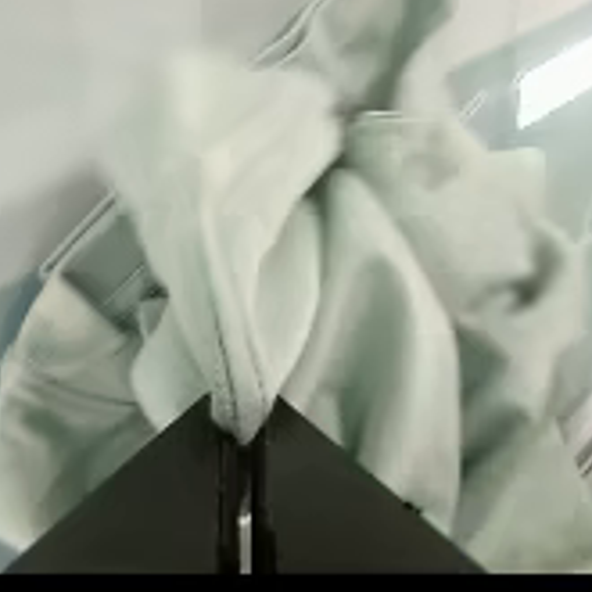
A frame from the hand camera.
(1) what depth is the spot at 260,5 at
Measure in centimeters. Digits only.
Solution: 25.4
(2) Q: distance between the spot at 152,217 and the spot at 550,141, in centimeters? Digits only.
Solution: 24.0
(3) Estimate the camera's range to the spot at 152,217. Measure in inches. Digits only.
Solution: 9.8
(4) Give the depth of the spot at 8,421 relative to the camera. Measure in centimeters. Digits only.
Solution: 23.7
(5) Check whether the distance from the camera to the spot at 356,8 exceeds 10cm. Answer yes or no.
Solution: yes
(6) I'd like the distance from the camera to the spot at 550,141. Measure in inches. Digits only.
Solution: 16.4
